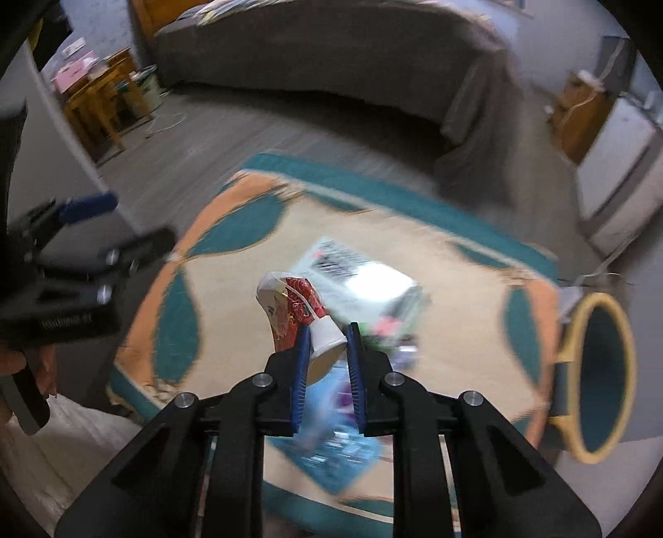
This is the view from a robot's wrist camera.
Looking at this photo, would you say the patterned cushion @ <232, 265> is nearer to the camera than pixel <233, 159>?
Yes.
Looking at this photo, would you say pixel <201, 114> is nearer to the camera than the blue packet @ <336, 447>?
No.
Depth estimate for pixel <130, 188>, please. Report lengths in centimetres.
The depth is 71.3 centimetres.
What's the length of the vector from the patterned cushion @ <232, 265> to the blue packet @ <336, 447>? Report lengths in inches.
I'd say 9.0 inches.
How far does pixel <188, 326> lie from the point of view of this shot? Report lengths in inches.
Estimated at 9.9 inches.
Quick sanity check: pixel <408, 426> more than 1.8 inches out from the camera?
Yes.
